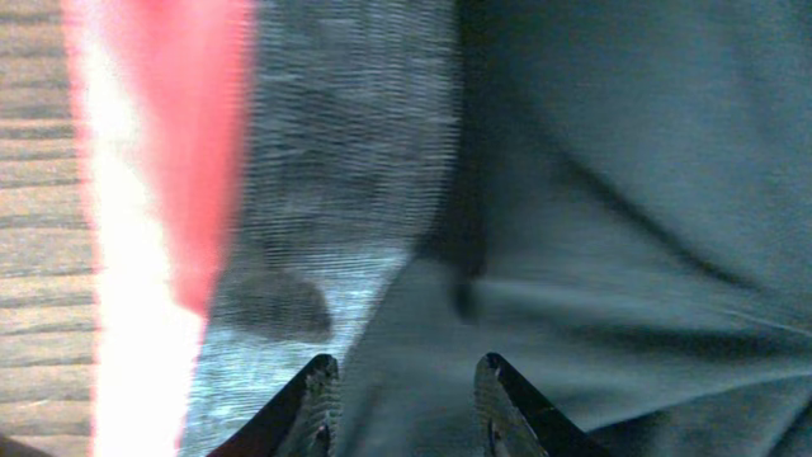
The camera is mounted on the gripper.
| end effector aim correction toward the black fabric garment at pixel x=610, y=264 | Right by 6.0 cm, then up by 1.0 cm. |
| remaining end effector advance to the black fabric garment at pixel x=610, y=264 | 3.3 cm. |
